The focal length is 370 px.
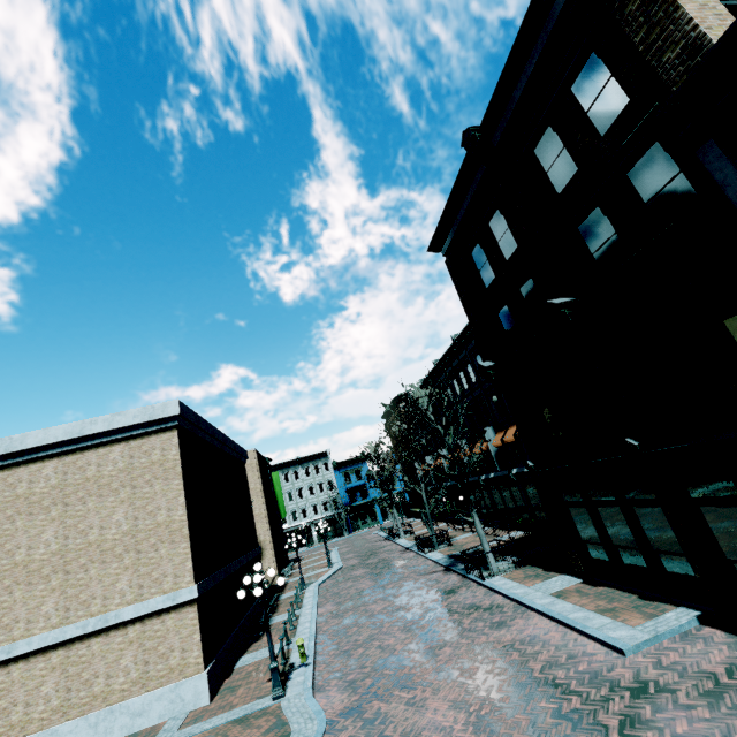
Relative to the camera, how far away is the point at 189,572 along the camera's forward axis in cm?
1327

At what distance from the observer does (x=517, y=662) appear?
30.7 ft

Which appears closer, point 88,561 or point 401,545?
point 88,561

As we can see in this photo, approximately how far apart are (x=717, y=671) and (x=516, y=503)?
1843 cm

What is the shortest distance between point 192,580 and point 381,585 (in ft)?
37.7

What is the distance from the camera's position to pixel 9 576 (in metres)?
12.6

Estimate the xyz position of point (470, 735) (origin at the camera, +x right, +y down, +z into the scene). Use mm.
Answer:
(2027, 7294, 7328)

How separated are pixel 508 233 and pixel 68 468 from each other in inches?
732

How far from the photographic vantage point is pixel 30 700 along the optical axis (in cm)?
1159

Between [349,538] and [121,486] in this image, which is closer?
[121,486]

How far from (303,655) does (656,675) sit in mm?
10611

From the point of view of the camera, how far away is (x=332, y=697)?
1035 cm

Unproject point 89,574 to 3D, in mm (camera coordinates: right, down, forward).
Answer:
(-9786, 7204, 12914)

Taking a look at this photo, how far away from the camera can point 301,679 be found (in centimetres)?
1166

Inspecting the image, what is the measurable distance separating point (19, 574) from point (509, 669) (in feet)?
52.3

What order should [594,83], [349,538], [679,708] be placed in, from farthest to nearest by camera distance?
[349,538], [594,83], [679,708]

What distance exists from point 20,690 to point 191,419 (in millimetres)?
9715

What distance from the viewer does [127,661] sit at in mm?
12188

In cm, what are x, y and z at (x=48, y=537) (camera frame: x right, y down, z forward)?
(-1141, 602, 1316)

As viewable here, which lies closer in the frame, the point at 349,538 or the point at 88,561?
the point at 88,561

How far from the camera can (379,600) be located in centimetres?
1820

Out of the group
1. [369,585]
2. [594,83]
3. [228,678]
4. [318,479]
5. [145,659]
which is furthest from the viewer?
[318,479]

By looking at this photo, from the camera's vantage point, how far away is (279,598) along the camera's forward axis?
2503 centimetres
